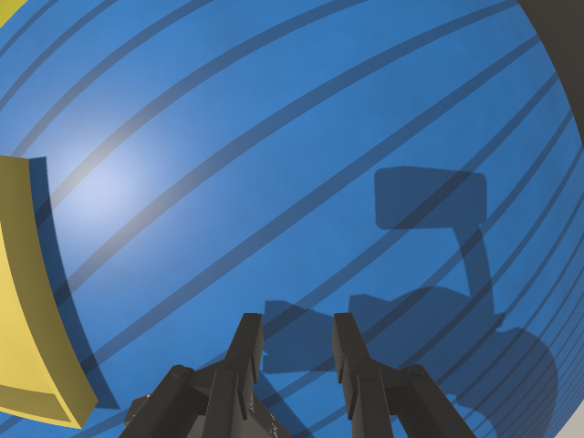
further back: the spot at pixel (x=391, y=339) or the spot at pixel (x=204, y=77):
The spot at pixel (x=391, y=339).
depth to the spot at pixel (x=318, y=2):
11.7 cm.
camera-to-spot at pixel (x=377, y=48) distance:
12.5 cm.
the spot at pixel (x=405, y=107) z-depth:
13.1 cm.
lens-to-spot at pixel (x=404, y=108) distance:
13.0 cm.
the spot at pixel (x=299, y=161) camera depth:
12.5 cm.
line length the spot at pixel (x=377, y=48) to the spot at pixel (x=299, y=161):
7.6 cm.
